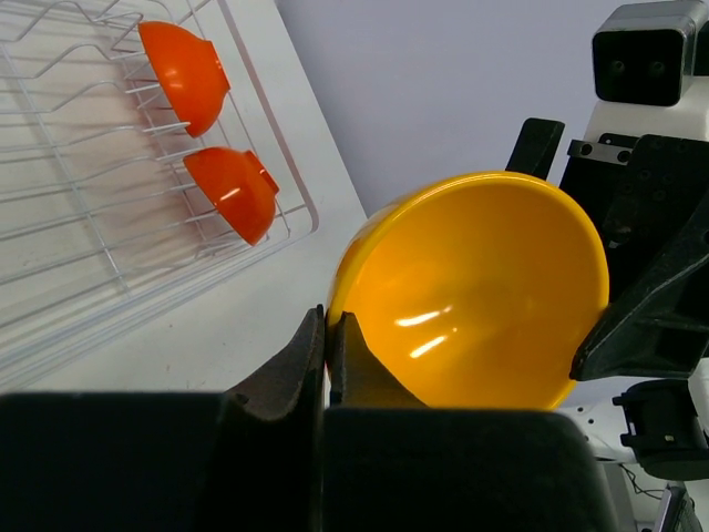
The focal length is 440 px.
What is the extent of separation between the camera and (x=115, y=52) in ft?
1.499

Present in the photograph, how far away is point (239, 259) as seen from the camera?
1.749 ft

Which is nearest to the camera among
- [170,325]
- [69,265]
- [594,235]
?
[594,235]

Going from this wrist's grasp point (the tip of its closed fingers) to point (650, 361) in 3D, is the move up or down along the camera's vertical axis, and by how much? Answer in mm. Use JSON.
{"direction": "down", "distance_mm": 24}

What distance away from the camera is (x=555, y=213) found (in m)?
0.159

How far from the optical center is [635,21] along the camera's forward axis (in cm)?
20.6

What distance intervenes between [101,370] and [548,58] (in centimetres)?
71.1

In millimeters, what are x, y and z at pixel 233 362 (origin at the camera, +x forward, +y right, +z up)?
(485, -134, -105)

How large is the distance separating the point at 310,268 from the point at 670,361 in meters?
0.501

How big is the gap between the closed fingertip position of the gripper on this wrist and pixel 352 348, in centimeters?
4.4

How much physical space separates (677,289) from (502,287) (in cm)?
7.2

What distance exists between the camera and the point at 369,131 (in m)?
0.808

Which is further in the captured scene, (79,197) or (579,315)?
(79,197)

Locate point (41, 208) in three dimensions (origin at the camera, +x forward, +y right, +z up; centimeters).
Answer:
(36.0, -26.2, 5.0)

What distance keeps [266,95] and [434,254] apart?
0.576 meters

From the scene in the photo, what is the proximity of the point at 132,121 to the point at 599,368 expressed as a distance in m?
0.477

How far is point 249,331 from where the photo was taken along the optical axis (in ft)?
1.695

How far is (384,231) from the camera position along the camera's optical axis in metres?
0.136

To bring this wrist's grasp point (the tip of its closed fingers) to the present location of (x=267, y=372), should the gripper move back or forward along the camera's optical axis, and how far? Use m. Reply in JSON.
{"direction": "back", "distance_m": 0.060}

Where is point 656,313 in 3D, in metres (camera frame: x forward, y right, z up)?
(0.179, 0.126, -0.018)

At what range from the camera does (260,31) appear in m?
0.694

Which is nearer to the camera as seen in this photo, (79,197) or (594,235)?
(594,235)

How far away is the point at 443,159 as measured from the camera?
77.0 centimetres

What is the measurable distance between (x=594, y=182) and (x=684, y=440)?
37.3 cm

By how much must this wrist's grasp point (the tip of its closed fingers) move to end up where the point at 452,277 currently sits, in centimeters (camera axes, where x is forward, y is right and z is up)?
(3.5, 4.8, 1.4)

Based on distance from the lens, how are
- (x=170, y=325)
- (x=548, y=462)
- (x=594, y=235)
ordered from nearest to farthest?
(x=548, y=462), (x=594, y=235), (x=170, y=325)

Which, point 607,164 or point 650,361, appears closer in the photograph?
point 650,361
